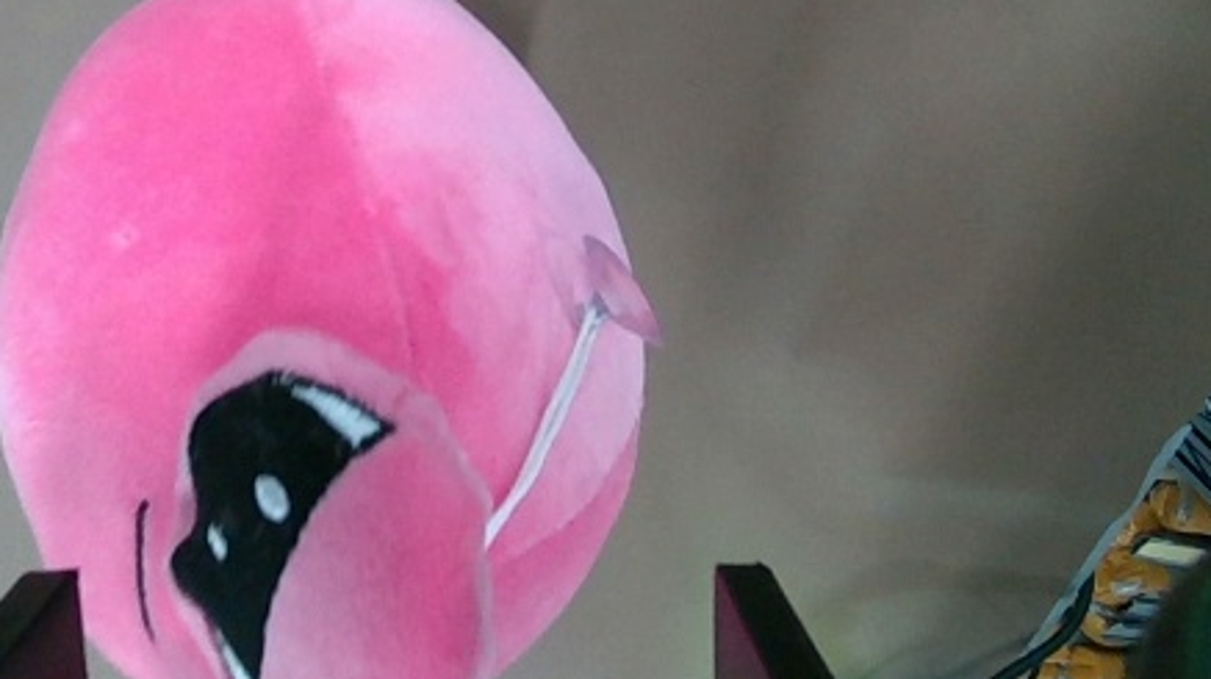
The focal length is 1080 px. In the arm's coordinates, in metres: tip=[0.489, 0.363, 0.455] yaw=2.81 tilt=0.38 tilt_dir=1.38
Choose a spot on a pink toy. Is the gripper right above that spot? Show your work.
Pink toy: pixel (325, 320)
Spot straight below the gripper: (398, 583)
Offset right in the picture: about -0.009 m
Offset up in the picture: about 0.037 m
Picture right, in the arm's axes = (cos(yaw), sin(yaw)) = (cos(2.81), sin(2.81)) = (-0.946, 0.326)
Picture up, in the arm's axes = (-sin(yaw), cos(yaw)) = (-0.326, -0.946)
Move = offset right * picture right + offset up * picture up = -0.009 * (-0.946, 0.326) + 0.037 * (-0.326, -0.946) = (-0.004, -0.038) m
Goal = tip + move = (0.489, 0.363) + (-0.004, -0.038) = (0.485, 0.325) m
Distance to move = sqrt((-0.004)^2 + (-0.038)^2) = 0.038 m
Lined up (within 0.02 m)? 0.038 >= 0.02, so no
